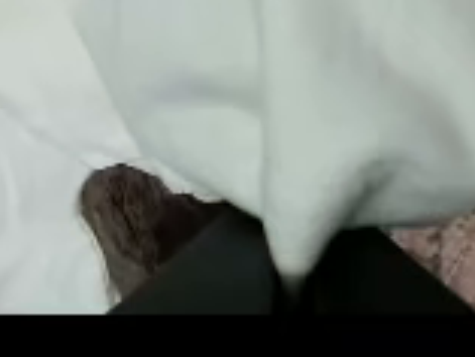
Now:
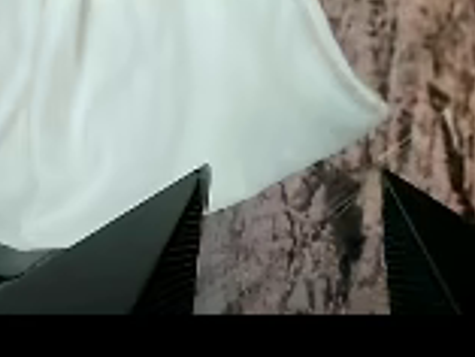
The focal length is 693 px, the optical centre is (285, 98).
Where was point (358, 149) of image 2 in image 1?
moved
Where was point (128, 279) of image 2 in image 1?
on the gripper
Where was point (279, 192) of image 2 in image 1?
moved
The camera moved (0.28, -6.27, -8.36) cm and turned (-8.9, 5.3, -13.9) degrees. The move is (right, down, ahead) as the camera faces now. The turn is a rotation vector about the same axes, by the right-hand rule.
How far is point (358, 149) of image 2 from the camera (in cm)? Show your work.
In image 1: it moved, so can't triangulate
Depth ≈ 21.9 cm
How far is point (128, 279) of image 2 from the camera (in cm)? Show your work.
In image 1: it moves with the camera, so can't triangulate
Depth ≈ 13.3 cm
